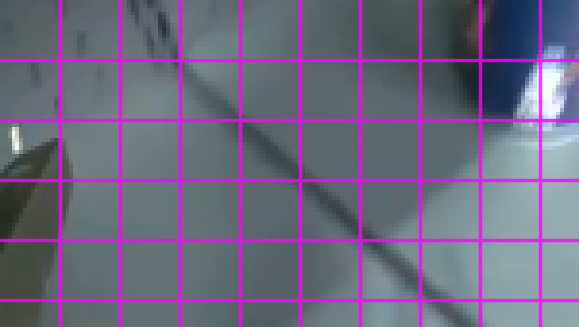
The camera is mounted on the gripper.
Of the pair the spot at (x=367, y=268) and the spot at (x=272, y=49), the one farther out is the spot at (x=272, y=49).
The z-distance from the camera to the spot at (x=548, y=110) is two hundred eighty-seven millimetres.
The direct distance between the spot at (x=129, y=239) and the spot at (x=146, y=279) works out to twenty-three millimetres.
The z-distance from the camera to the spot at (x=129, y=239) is three hundred nine millimetres.
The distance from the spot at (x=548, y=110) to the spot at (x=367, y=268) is ninety-nine millimetres.
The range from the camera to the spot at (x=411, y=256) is two hundred eighty millimetres.
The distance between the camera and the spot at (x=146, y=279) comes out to two hundred ninety-six millimetres.
